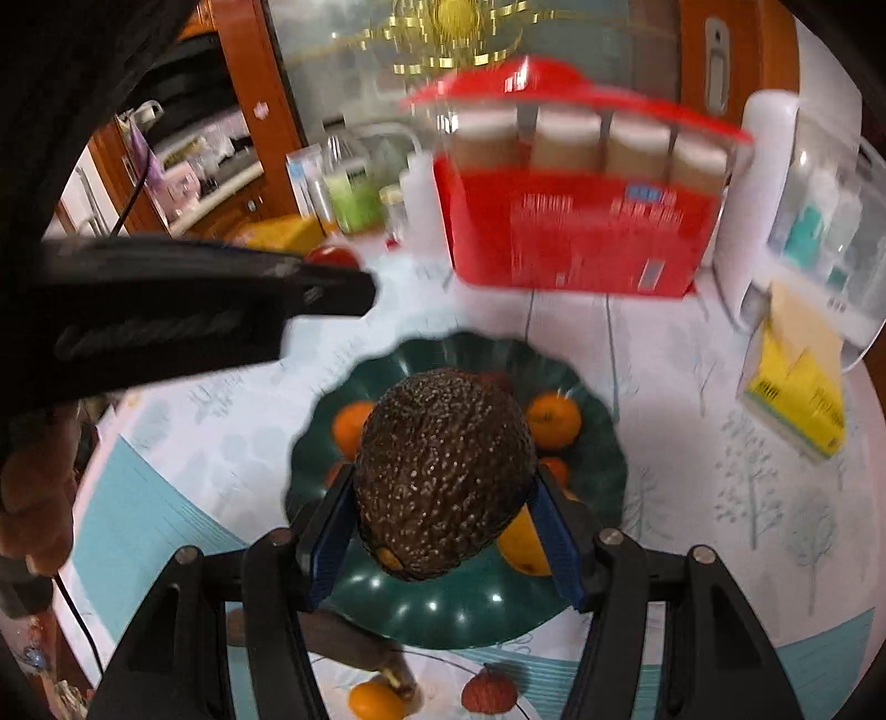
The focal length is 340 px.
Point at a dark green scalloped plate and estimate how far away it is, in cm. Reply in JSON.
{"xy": [484, 603], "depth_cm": 17.4}
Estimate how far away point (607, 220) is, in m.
0.254
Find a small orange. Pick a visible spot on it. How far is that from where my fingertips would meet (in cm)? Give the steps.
Where the fingertips would meet: pixel (447, 474), depth: about 12.9 cm
Small orange: pixel (552, 416), depth: about 21.8 cm
Ahead = object depth - fingertip depth = 21.8 - 12.9 = 8.9 cm
Right of the fingertips: about 7.1 cm
Down from the fingertips: about -1.3 cm
Total distance = sqrt(ahead^2 + right^2 + down^2) = sqrt(8.9^2 + 7.1^2 + (-1.3)^2) = 11.5 cm
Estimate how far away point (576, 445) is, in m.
0.227
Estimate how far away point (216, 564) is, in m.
0.060
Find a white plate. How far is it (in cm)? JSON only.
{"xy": [432, 670], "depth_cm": 15.7}
